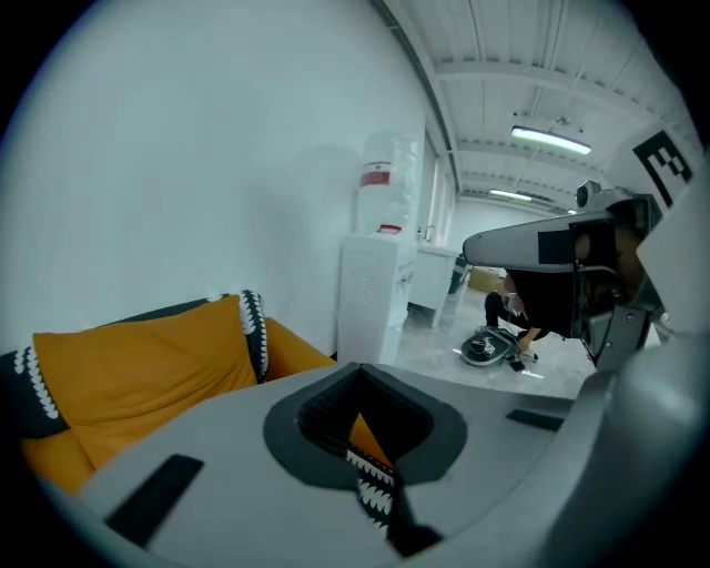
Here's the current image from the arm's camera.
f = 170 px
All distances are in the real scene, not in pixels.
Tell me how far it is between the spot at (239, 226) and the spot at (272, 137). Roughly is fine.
Straight line: 0.32 meters.

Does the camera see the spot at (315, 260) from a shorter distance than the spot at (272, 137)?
no

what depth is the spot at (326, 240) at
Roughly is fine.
Somewhere near 0.74 meters.

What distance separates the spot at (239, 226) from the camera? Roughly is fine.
0.43 meters, roughly.

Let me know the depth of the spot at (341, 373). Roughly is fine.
Approximately 0.09 meters.

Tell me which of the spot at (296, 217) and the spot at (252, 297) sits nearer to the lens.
Closer: the spot at (252, 297)

